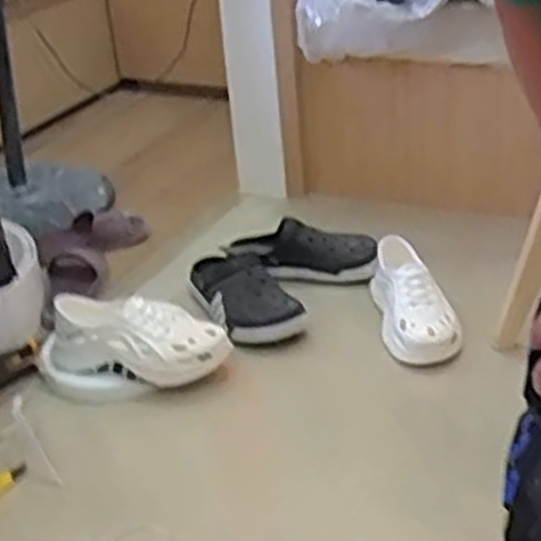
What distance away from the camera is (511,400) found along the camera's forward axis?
1.240m

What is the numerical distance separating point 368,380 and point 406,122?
56.2 centimetres

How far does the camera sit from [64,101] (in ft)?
6.907

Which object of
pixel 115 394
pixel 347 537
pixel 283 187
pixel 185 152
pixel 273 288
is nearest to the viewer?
pixel 347 537

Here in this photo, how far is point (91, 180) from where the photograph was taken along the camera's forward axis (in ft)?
6.186

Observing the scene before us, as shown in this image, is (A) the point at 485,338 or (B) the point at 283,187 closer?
(A) the point at 485,338

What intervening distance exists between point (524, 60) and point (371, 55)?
4.045 ft

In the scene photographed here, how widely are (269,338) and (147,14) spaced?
1105 millimetres

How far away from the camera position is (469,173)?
1.609 metres

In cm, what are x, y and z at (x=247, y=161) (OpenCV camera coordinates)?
(-4.6, -22.0, 180.0)

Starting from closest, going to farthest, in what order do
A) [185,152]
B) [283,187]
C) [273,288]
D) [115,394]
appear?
[115,394], [273,288], [283,187], [185,152]

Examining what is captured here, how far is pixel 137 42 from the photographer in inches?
83.94

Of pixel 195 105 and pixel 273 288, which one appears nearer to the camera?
pixel 273 288

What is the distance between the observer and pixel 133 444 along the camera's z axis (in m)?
1.175

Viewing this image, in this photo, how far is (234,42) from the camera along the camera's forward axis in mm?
1701

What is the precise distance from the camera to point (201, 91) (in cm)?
218.6

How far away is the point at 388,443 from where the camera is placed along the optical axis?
1.217 metres

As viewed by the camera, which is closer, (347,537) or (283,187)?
(347,537)

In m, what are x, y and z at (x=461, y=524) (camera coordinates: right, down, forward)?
(0.235, 0.312, 1.098)

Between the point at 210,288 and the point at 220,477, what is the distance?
0.351 metres

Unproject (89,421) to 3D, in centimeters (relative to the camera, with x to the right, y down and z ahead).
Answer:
(-23.5, 19.7, 117.8)

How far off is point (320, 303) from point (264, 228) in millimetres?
372

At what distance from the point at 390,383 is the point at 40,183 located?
0.901 meters
